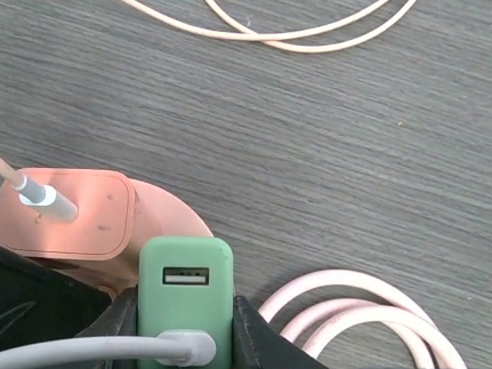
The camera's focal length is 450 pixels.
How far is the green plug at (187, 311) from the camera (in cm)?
12.2
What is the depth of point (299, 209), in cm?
21.0
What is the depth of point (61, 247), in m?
0.129
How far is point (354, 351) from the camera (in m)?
0.204
